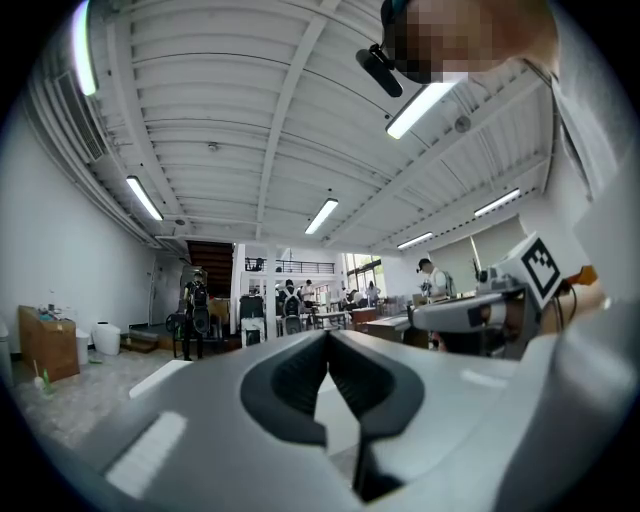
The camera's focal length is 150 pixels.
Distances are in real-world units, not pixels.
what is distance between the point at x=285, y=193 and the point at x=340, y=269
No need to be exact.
about 331 cm
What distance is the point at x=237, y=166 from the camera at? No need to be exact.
about 169 cm
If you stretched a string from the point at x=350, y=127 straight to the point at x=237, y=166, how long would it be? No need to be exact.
about 151 cm
